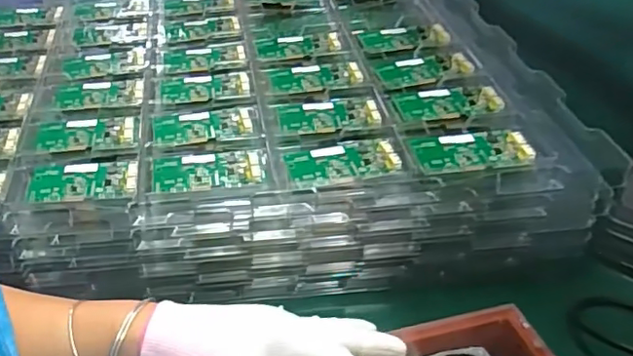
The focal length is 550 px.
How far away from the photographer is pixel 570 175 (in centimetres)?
48.8

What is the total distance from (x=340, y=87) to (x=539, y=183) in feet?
0.685

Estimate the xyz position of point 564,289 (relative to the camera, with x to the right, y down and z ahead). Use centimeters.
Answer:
(22.7, 10.5, 57.3)

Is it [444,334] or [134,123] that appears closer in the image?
[444,334]

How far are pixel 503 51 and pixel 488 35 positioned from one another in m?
0.030

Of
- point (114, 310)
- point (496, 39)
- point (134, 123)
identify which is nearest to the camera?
point (114, 310)

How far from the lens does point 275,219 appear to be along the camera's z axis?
467 millimetres

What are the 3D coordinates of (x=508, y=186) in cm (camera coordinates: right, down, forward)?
(15.2, 0.7, 48.7)

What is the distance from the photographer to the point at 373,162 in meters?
0.502

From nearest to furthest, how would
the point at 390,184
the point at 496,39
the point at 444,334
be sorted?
the point at 444,334 → the point at 390,184 → the point at 496,39

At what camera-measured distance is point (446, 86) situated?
59.6 cm

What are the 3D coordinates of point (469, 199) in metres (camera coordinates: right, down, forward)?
(0.123, 0.018, 0.489)

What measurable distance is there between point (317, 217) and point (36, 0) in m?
0.539

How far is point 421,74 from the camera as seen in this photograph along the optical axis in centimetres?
61.5

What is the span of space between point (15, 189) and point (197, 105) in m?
0.199

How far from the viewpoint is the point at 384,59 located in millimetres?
638

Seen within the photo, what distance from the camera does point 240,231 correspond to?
0.466m

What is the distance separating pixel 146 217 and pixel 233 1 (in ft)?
1.321

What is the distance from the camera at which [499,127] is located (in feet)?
1.798

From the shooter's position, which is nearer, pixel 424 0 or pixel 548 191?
pixel 548 191

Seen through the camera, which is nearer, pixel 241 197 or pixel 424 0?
pixel 241 197

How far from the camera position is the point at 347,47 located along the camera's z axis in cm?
64.5

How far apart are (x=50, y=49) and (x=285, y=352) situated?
49.3 cm
